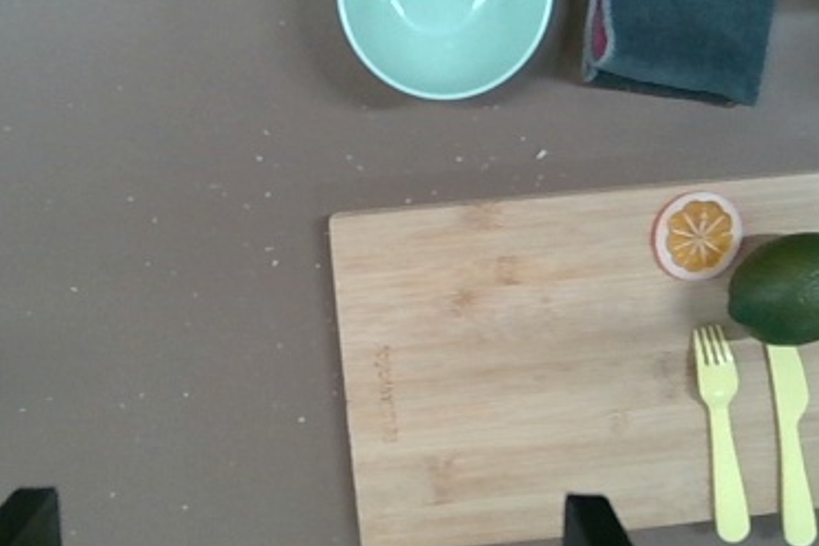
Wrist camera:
| fingertip-to-cutting board near x=515, y=330 lateral offset | 10.5 cm right |
| gripper approach distance the cutting board near x=515, y=330 | 38.5 cm |
